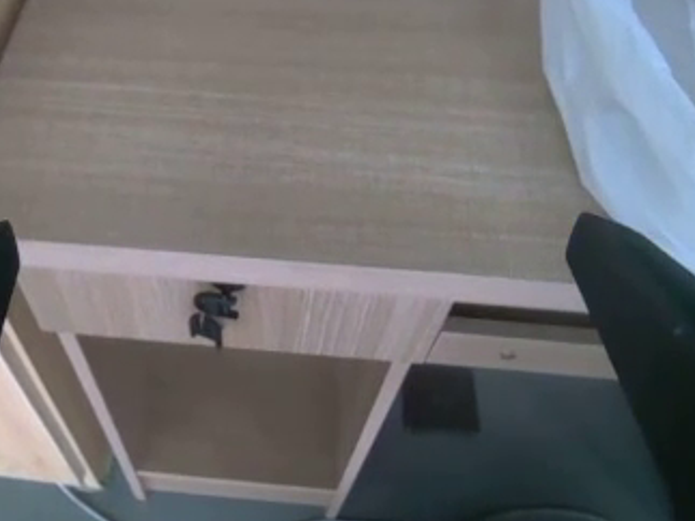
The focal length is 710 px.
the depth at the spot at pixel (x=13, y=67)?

47cm

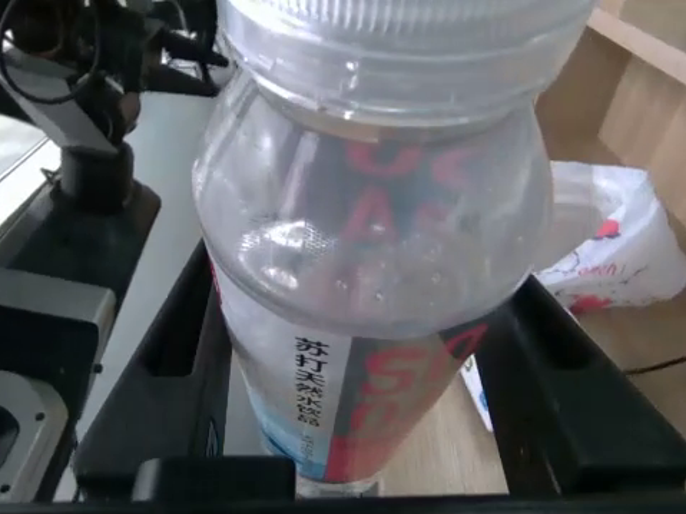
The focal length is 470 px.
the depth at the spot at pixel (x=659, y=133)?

84cm

